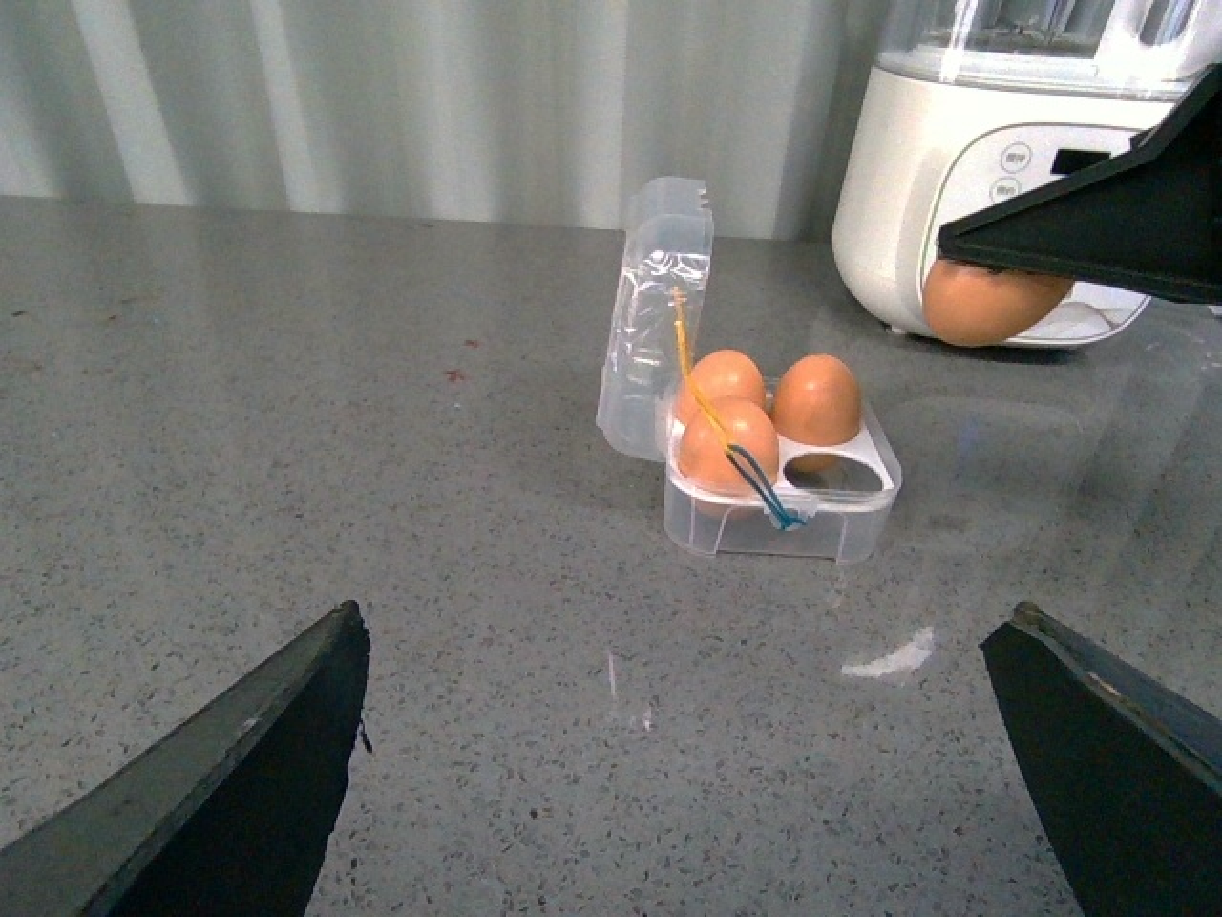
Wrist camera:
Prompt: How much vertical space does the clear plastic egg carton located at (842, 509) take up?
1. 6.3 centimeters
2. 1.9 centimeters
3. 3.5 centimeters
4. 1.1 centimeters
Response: 3. 3.5 centimeters

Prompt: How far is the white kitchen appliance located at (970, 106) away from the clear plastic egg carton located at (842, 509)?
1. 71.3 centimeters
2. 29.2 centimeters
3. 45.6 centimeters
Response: 2. 29.2 centimeters

